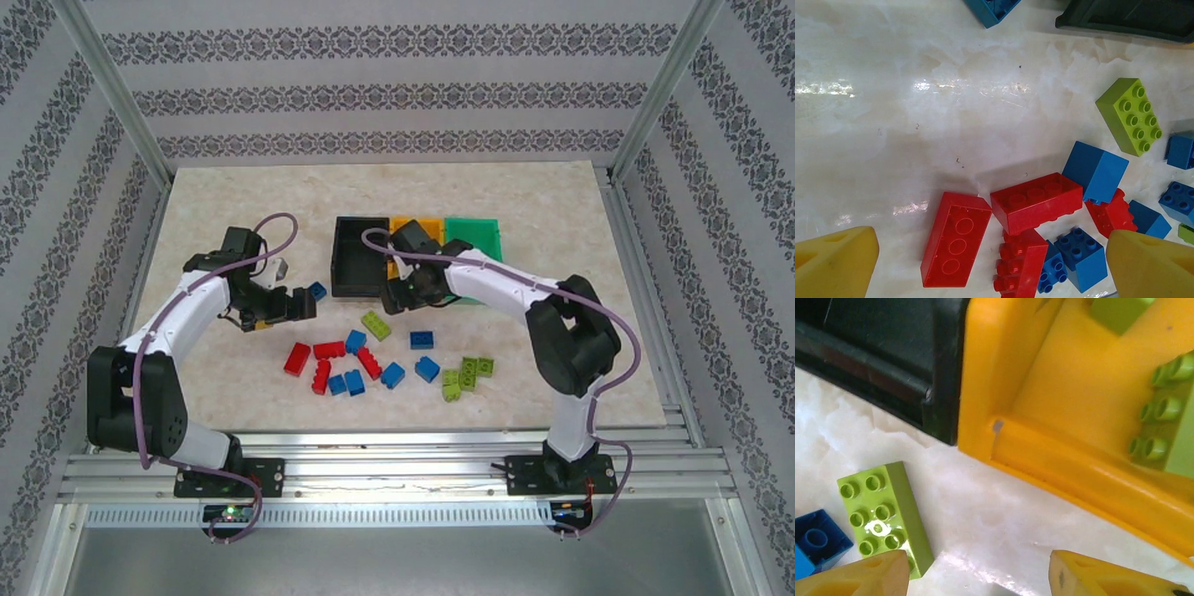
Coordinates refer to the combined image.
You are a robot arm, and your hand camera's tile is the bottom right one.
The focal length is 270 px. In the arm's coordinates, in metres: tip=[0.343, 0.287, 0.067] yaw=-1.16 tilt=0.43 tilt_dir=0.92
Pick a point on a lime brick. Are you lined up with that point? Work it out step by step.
Lime brick: pixel (885, 513)
Where the gripper would land: (1000, 518)
Error right in the picture ~ -0.059 m
Error up in the picture ~ 0.006 m
Picture right, in the arm's axes = (cos(yaw), sin(yaw)) = (cos(-1.16), sin(-1.16)) = (0.399, -0.917)
Picture up, in the arm's axes = (-sin(yaw), cos(yaw)) = (0.917, 0.399)
Move = error right * picture right + error up * picture up = -0.059 * (0.399, -0.917) + 0.006 * (0.917, 0.399) = (-0.018, 0.056) m
Goal = tip + move = (0.343, 0.287) + (-0.018, 0.056) = (0.325, 0.343) m
Distance to move = sqrt((-0.018)**2 + 0.056**2) = 0.059 m
Lined up (within 0.02 m)? 0.059 >= 0.02, so no
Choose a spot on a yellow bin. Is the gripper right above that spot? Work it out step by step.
Yellow bin: pixel (1079, 473)
Where the gripper would land: (1000, 518)
Error right in the picture ~ 0.034 m
Error up in the picture ~ 0.031 m
Picture right, in the arm's axes = (cos(yaw), sin(yaw)) = (cos(-1.16), sin(-1.16)) = (0.399, -0.917)
Picture up, in the arm's axes = (-sin(yaw), cos(yaw)) = (0.917, 0.399)
Move = error right * picture right + error up * picture up = 0.034 * (0.399, -0.917) + 0.031 * (0.917, 0.399) = (0.042, -0.019) m
Goal = tip + move = (0.343, 0.287) + (0.042, -0.019) = (0.385, 0.268) m
Distance to move = sqrt(0.042**2 + (-0.019)**2) = 0.046 m
Lined up (within 0.02 m)? 0.046 >= 0.02, so no
